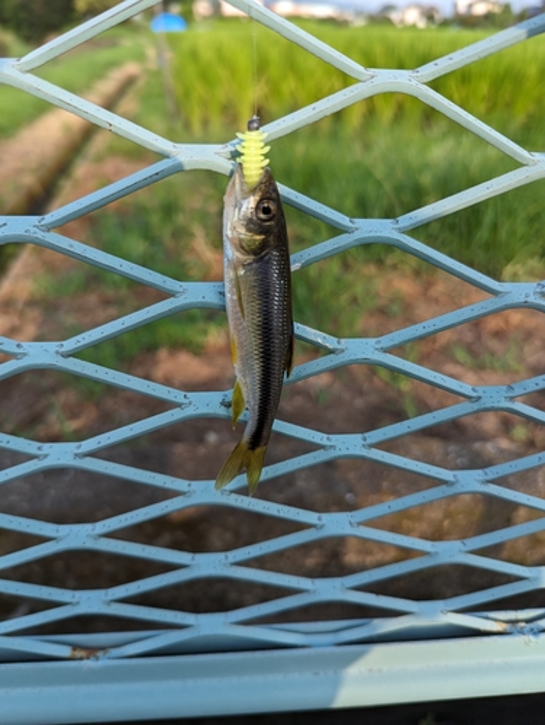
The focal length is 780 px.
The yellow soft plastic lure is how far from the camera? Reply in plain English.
The estimated depth of the yellow soft plastic lure from the camera is 181 millimeters.
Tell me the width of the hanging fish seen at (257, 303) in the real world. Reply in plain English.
A grasp on the hanging fish seen at (257, 303) requires a jaw opening of about 15 millimeters.
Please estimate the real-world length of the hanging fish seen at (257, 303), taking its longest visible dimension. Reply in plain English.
The actual length of the hanging fish seen at (257, 303) is close to 94 millimeters.
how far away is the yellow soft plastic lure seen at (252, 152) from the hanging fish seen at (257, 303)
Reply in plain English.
The straight-line distance between the hanging fish seen at (257, 303) and the yellow soft plastic lure seen at (252, 152) is 37 millimeters.
